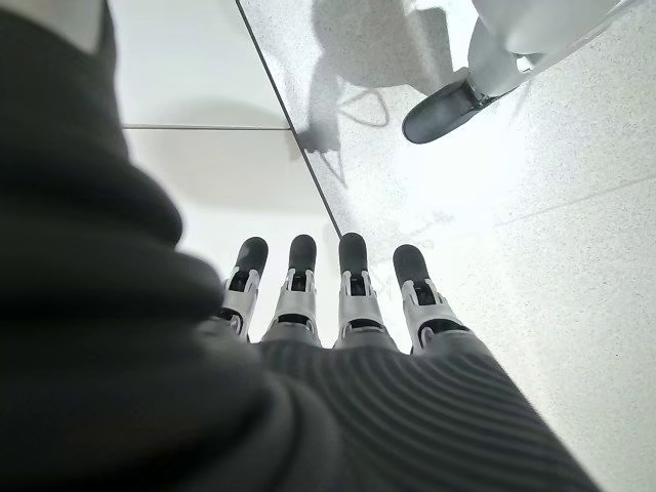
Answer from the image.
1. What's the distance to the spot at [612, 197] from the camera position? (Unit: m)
approximately 0.466 m
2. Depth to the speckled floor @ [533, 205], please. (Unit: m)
approximately 0.501 m
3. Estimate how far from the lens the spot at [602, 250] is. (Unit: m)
approximately 0.494 m
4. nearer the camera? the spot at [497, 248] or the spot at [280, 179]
the spot at [280, 179]
